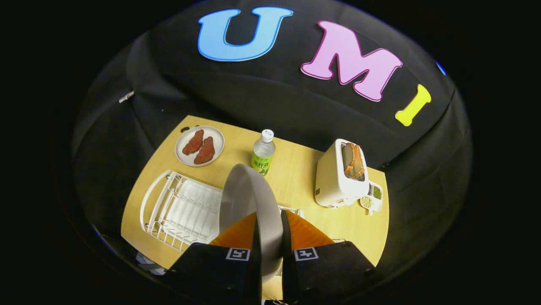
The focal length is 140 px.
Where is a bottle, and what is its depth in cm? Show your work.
Position in the image: (263, 145)
Edge pixels: (253, 148), (273, 155)
Apparent size = √((273 − 253)² + (155 − 148)²) = 21 px
Real size ≈ 5.5 cm
Depth = focal length × real size / apparent size = 140 × 5.5 / 21 = 36.7 cm
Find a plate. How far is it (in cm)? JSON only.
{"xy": [213, 132], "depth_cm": 51.2}
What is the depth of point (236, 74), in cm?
40.5
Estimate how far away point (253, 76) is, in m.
0.409
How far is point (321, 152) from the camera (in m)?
0.583
